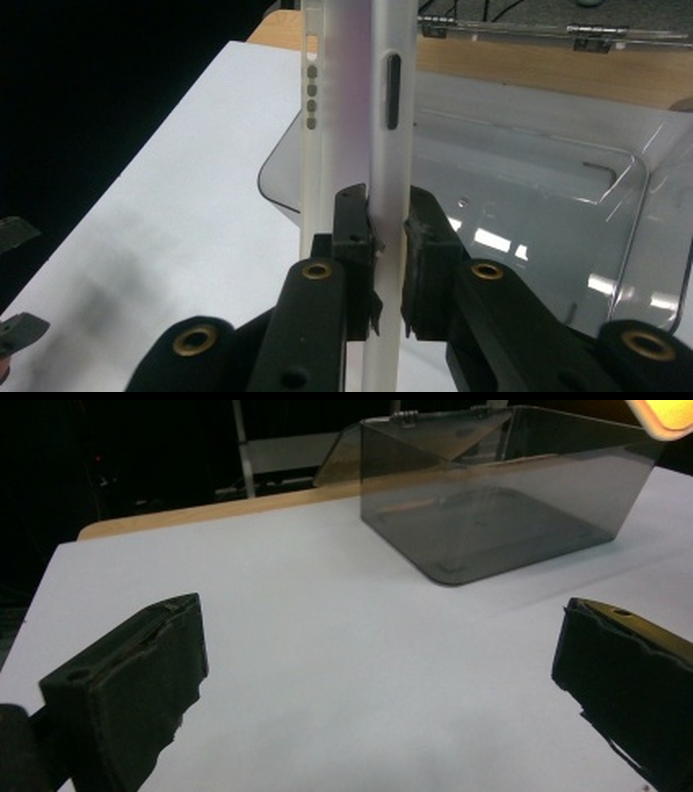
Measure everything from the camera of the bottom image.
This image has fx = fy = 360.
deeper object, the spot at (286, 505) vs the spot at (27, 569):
The spot at (27, 569).
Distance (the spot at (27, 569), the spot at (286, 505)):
125 centimeters.
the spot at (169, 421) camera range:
144 centimeters.
